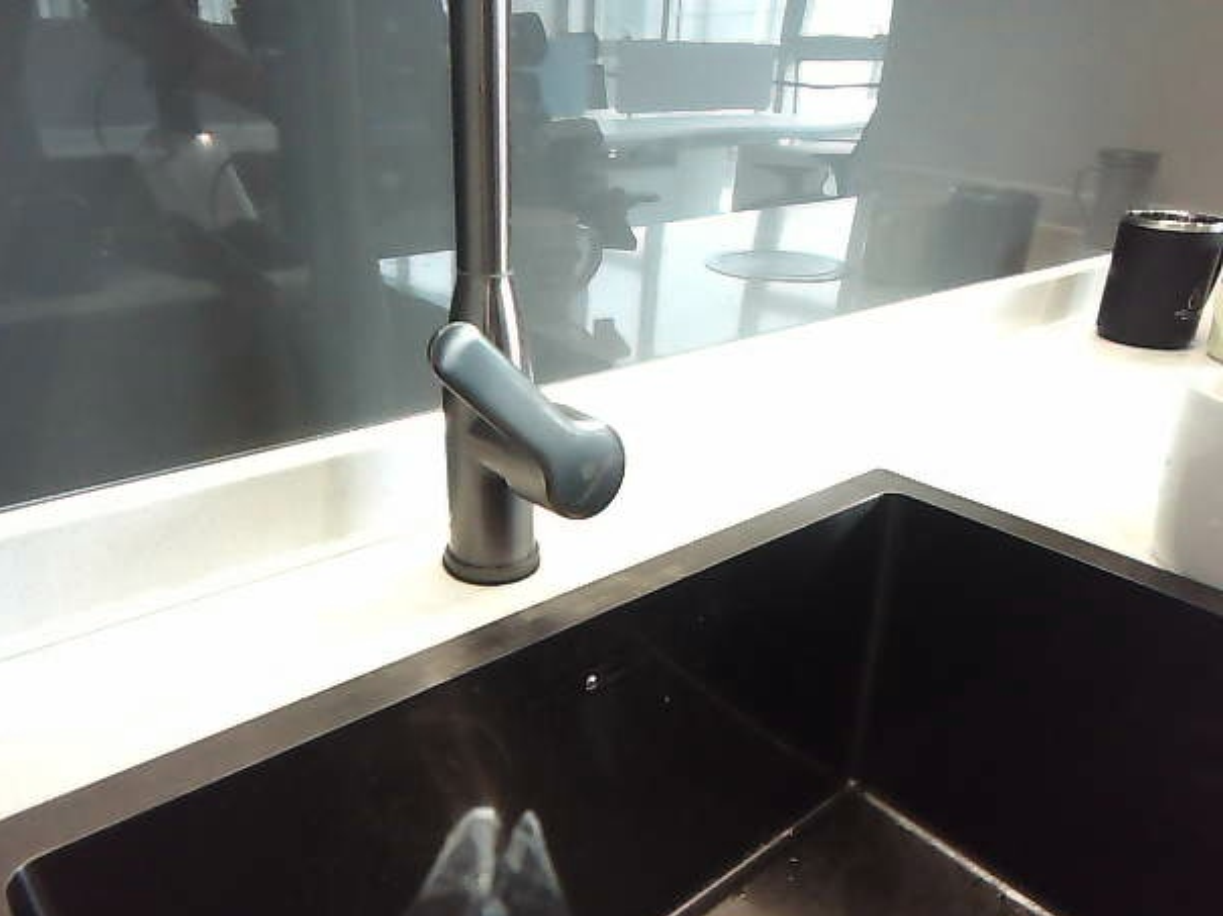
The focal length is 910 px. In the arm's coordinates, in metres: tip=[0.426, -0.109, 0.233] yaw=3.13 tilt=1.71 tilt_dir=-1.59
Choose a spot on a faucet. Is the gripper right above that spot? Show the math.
Faucet: at (486, 405)
Spot straight below the gripper: below the picture
Offset right in the picture ≈ -0.032 m
Offset up in the picture ≈ 0.239 m
Picture right, in the arm's axes = (cos(yaw), sin(yaw)) = (cos(3.13), sin(3.13)) = (-1.000, 0.012)
Picture up, in the arm's axes = (-sin(yaw), cos(yaw)) = (-0.012, -1.000)
Move = offset right * picture right + offset up * picture up = -0.032 * (-1.000, 0.012) + 0.239 * (-0.012, -1.000) = (0.029, -0.239) m
New position = tip + move = (0.426, -0.109) + (0.029, -0.239) = (0.455, -0.348) m
Distance to move = sqrt(0.029^2 + (-0.239)^2) = 0.241 m
Lined up (within 0.02 m)? 0.241 >= 0.02, so no
